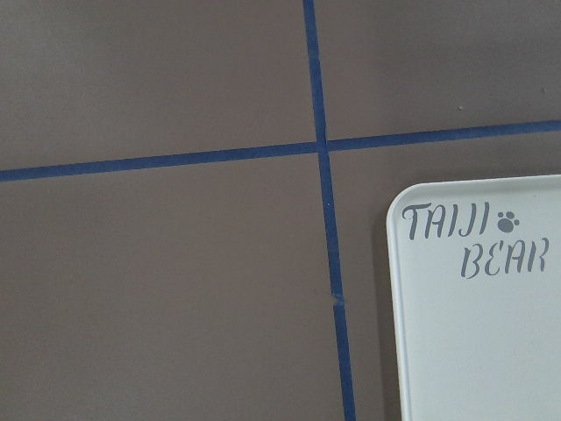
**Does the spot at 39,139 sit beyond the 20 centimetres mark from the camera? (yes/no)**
yes

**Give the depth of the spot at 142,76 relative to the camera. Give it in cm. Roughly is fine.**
36 centimetres

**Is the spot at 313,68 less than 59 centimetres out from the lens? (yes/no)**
yes

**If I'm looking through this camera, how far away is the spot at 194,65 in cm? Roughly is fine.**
37 centimetres

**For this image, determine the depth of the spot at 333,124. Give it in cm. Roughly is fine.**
37 centimetres

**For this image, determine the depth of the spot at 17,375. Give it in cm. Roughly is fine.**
35 centimetres

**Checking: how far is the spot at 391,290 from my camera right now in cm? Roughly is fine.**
36 centimetres

